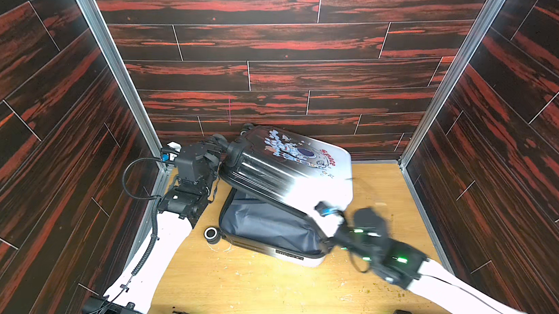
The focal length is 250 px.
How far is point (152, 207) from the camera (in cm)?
111.3
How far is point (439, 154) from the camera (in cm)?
99.6
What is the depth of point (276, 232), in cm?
97.5
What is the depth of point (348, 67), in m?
0.89
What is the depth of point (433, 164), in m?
1.03
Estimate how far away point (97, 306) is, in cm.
39.2
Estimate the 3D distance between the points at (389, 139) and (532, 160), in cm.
56.6
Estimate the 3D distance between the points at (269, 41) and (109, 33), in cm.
52.1
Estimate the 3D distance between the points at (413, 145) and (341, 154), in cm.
43.6
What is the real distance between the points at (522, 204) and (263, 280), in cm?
77.6
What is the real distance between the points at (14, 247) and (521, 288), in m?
1.24
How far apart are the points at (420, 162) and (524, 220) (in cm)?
50.2
